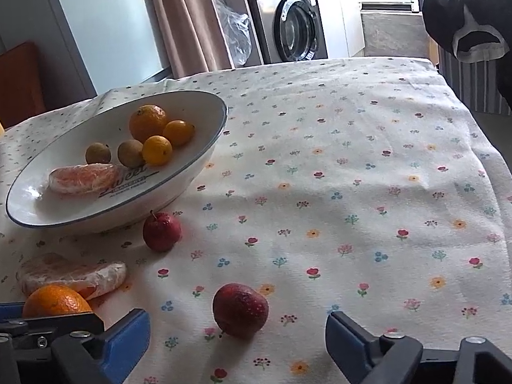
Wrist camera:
Query: If this photo is mirrored horizontally, which side of the small orange at <148, 121> will the small dark red fruit at <238, 308> be on, left or right?
Result: left
Query: Between the small orange at <148, 121> and the small dark red fruit at <238, 308>, which would max() with key set to pixel x return, the small dark red fruit at <238, 308> or the small orange at <148, 121>?
Result: the small dark red fruit
Query: Moving straight at a fixed speed, which of the small orange at <148, 121> or the small dark red fruit at <238, 308> would take the camera more seconds to touch?
Result: the small orange
